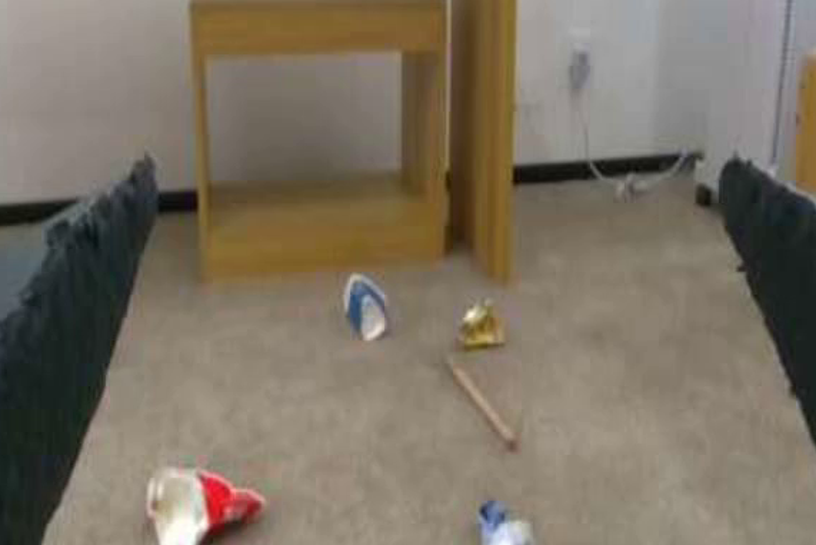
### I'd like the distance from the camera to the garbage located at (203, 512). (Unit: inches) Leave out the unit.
33.4

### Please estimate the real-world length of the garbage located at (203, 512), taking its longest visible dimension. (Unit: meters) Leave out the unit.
0.147

